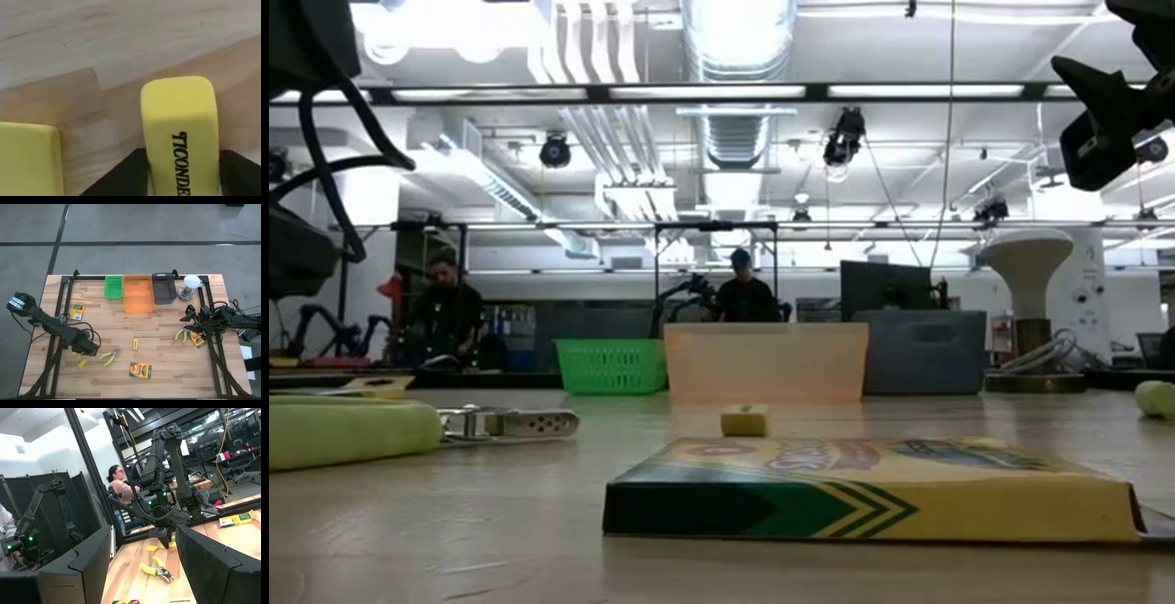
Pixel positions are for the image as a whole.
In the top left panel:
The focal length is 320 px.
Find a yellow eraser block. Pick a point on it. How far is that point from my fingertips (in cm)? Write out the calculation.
Where the fingertips would meet: pixel (185, 163), depth: about 11.0 cm
Yellow eraser block: pixel (176, 163), depth: about 9.8 cm
Ahead = object depth - fingertip depth = 9.8 - 11.0 = -1.2 cm
Right of the fingertips: about -0.4 cm
Down from the fingertips: about -0.2 cm
Total distance = sqrt(ahead^2 + right^2 + down^2) = sqrt((-1.2)^2 + (-0.4)^2 + (-0.2)^2) = 1.3 cm
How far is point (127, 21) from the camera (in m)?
0.089
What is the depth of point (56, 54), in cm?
9.3
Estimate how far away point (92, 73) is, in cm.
9.7
